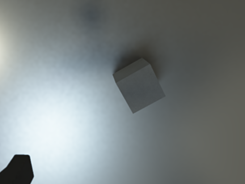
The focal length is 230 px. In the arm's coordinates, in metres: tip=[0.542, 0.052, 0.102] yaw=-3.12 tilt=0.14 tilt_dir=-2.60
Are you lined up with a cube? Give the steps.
Cube: pixel (138, 85)
Spot straight below the gripper: (116, 91)
Error right in the picture: about 0.016 m
Error up in the picture: about 0.014 m
Picture right, in the arm's axes = (cos(yaw), sin(yaw)) = (cos(-3.12), sin(-3.12)) = (-1.000, -0.022)
Picture up, in the arm's axes = (-sin(yaw), cos(yaw)) = (0.022, -1.000)
Move = error right * picture right + error up * picture up = 0.016 * (-1.000, -0.022) + 0.014 * (0.022, -1.000) = (-0.016, -0.014) m
Target = tip + move = (0.542, 0.052) + (-0.016, -0.014) = (0.526, 0.038) m
Length of the move = sqrt((-0.016)^2 + (-0.014)^2) = 0.021 m
Lined up (within 0.02 m)? 0.021 >= 0.02, so no
